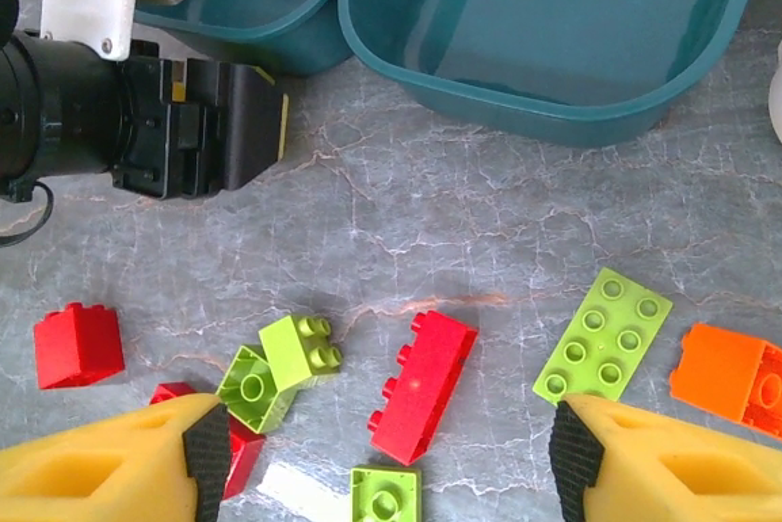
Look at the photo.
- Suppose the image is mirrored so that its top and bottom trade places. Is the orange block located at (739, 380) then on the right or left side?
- Right.
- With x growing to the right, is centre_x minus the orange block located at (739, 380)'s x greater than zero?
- No.
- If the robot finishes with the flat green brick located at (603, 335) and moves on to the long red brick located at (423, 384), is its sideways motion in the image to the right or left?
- Left.
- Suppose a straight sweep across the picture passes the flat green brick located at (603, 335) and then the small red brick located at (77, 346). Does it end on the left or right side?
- Left.
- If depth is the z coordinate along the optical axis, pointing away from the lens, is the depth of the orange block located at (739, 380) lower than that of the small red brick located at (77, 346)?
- Yes.
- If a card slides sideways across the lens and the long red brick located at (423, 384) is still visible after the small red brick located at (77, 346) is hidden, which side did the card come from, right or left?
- Left.
